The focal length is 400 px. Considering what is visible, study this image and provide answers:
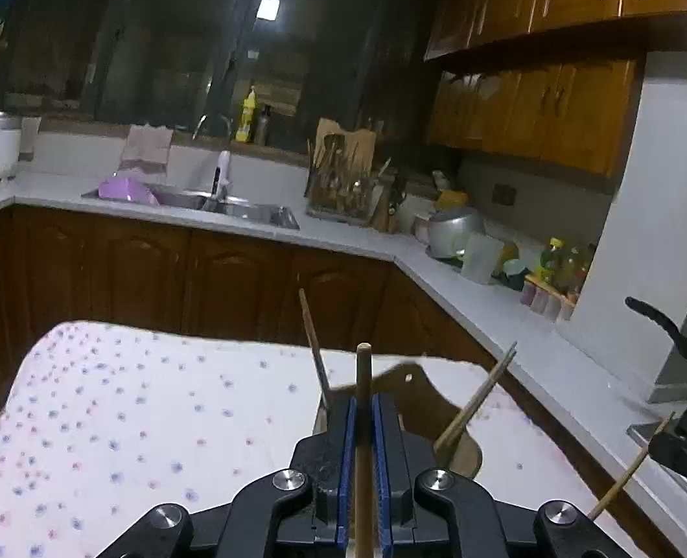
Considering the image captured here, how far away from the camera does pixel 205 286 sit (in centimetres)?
131.3

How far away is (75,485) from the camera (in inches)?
11.53

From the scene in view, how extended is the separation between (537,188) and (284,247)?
105.9 cm

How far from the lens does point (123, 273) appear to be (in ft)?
4.009

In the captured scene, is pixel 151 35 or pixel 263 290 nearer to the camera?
pixel 263 290

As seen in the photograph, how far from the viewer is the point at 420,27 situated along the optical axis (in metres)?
1.821

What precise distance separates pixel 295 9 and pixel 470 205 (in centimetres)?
135.9

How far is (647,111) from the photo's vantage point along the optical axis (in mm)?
771

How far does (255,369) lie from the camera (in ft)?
1.922

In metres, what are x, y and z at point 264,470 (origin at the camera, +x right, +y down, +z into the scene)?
(-0.090, 0.213, 0.405)

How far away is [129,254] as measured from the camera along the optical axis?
121.0 centimetres

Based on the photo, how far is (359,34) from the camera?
178.4 centimetres

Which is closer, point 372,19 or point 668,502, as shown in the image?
point 668,502

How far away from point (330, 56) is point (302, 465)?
206.9 cm

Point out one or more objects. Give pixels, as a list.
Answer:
- wooden chopstick (364, 499)

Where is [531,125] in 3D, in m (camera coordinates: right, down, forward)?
(0.625, -0.528, 1.178)

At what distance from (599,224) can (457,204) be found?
0.708 metres

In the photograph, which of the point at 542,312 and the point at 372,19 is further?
the point at 372,19
